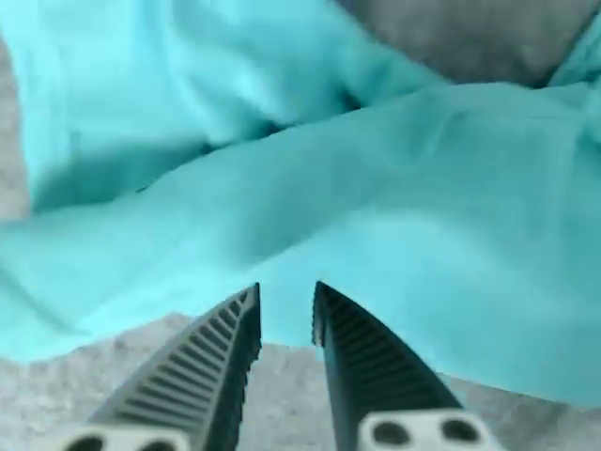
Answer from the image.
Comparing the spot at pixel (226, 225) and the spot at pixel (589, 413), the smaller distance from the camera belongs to the spot at pixel (226, 225).
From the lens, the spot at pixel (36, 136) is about 146 mm away.
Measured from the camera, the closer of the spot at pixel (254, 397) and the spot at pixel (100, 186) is the spot at pixel (100, 186).
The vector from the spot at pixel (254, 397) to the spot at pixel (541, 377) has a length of 144 mm.
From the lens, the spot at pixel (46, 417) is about 206 mm away.
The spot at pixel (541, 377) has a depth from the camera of 213 mm.
